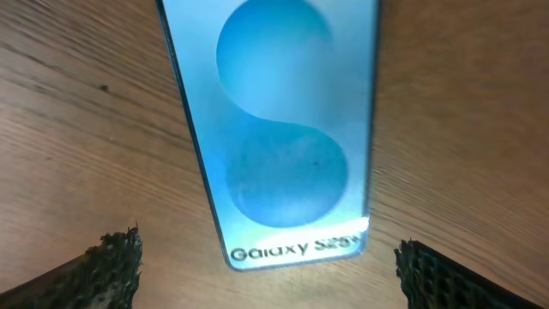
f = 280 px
Distance of point <51, 239> from the lens?
A) 32 millimeters
B) 141 millimeters
C) 68 millimeters
Answer: B
How far off is point <363, 157> from point <154, 215>?
A) 178 millimeters
B) 105 millimeters
C) 300 millimeters
Answer: B
Camera distance of point <154, 215>?
A) 140 millimeters
B) 95 millimeters
C) 65 millimeters
Answer: A
Distance of point <274, 131> from the lens?
A) 223 millimeters
B) 117 millimeters
C) 423 millimeters
Answer: B
please estimate depth for point <378, 22>
A) 43 millimeters
B) 68 millimeters
C) 167 millimeters
D) 106 millimeters
Answer: D
What's the distance to point <424, 33> from the camera position?
A) 112 millimeters
B) 55 millimeters
Answer: A
Is point <363, 157> less than 300 millimeters from the camera?
A) Yes
B) No
Answer: A
what is distance of point <176, 159> to the camera
A) 127 millimeters
B) 214 millimeters
C) 361 millimeters
Answer: A
